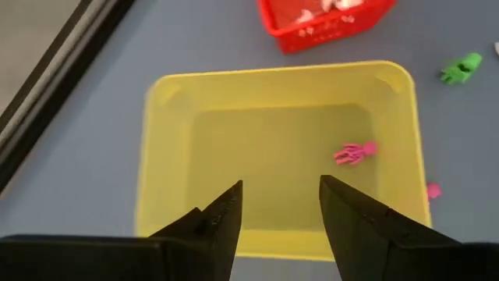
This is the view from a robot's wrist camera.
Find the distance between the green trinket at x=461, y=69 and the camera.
199 millimeters or so.
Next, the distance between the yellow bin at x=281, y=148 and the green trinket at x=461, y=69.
It comes to 157 millimeters.
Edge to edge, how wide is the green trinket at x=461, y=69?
About 18 millimeters, judging by the image.
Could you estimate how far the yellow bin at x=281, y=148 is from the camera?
The yellow bin at x=281, y=148 sits about 232 millimeters away.
